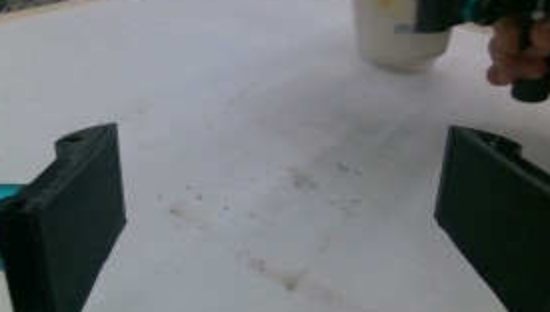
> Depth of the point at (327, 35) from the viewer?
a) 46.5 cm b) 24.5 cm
a
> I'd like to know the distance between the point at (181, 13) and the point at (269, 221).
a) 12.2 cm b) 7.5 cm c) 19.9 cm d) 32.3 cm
d
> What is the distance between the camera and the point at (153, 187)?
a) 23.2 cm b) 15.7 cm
a
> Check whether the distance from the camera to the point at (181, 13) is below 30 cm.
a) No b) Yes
a
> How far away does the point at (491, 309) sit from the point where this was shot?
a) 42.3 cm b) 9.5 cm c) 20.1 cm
c
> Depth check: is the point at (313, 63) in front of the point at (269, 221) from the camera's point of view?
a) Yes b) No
b
